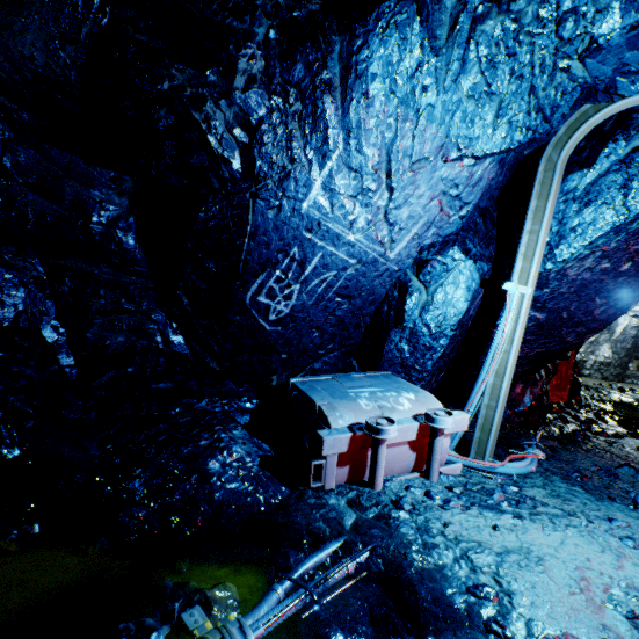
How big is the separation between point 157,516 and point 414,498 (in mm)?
2018

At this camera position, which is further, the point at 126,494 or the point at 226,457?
the point at 226,457

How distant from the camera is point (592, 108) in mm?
3603

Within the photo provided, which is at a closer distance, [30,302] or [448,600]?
[448,600]

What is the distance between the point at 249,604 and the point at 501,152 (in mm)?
4182

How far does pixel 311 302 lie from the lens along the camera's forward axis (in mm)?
4263

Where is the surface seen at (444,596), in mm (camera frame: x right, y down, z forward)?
(715, 1589, 2058)

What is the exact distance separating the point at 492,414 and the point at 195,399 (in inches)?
124

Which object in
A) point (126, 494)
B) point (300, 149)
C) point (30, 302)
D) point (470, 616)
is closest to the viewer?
point (470, 616)

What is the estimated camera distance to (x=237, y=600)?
191 centimetres

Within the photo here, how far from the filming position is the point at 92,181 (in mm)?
3665

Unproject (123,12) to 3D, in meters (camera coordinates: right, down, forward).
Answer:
(-1.42, -2.21, 2.77)

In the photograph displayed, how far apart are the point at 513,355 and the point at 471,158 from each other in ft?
6.62

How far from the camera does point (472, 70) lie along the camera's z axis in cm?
321

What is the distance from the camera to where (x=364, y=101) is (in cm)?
315

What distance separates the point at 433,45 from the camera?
10.0 ft

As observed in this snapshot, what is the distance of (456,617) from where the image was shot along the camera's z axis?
6.33ft

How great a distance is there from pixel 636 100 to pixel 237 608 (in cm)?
489

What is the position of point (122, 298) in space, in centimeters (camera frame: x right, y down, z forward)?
(-219, -22, 411)

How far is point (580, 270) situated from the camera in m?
4.08

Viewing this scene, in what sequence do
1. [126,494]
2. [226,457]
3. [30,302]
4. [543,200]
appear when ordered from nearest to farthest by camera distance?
[126,494] → [226,457] → [30,302] → [543,200]

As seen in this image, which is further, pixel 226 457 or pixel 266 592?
pixel 226 457

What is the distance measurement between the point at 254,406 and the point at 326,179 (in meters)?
2.44
